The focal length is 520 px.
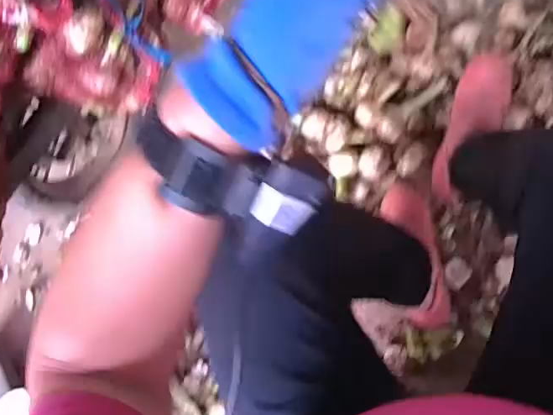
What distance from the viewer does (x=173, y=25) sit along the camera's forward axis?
0.649 meters

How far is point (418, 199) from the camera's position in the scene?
0.790 metres

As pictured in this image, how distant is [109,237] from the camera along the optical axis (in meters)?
0.262

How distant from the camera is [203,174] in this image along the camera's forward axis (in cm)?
25.9

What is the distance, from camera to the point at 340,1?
225 mm

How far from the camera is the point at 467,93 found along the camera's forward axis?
69.5 cm

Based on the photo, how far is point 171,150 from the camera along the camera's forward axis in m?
0.259

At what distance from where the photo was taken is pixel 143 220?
0.851ft

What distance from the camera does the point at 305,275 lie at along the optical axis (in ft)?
1.618
